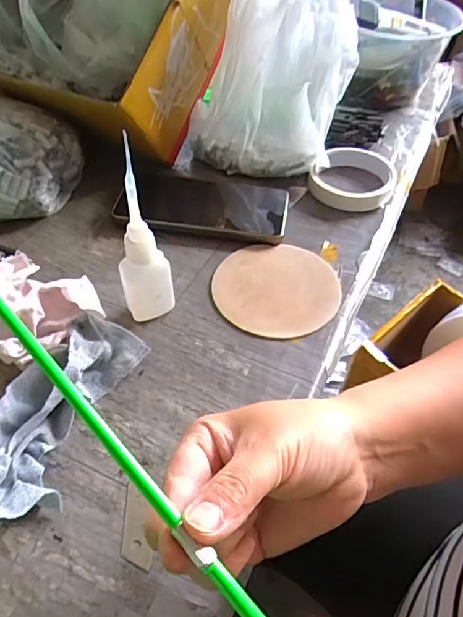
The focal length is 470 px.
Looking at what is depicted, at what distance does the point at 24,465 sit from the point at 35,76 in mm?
361

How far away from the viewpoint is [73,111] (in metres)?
0.458

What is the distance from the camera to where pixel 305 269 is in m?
0.417

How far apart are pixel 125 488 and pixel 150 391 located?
0.231 feet

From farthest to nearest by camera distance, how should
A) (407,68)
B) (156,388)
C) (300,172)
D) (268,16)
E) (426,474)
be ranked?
(407,68)
(300,172)
(268,16)
(156,388)
(426,474)

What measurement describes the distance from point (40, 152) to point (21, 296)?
0.148 m

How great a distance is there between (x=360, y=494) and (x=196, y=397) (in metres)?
0.142

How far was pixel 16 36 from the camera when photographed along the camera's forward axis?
462 mm

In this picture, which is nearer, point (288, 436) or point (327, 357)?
point (288, 436)

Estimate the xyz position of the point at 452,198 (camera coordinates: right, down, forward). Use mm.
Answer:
(669, -329, 1438)

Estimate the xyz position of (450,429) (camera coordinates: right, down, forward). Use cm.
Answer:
(12.0, 6.6, 25.3)

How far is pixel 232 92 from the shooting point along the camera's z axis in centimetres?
48.8

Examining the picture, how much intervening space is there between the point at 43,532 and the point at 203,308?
0.639ft

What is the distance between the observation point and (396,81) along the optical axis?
1.833 ft

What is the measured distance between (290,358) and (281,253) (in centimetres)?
11.3

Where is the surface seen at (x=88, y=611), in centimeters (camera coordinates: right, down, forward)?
(-7.6, 16.1, 24.5)

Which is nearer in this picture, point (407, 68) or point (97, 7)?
point (97, 7)

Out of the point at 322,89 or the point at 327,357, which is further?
the point at 322,89

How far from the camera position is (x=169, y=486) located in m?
0.192

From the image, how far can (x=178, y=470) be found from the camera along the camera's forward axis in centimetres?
20.1

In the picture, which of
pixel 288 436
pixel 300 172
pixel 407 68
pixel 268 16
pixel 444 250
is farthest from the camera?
pixel 444 250

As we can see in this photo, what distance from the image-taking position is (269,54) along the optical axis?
464 mm

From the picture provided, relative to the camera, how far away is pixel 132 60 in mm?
448
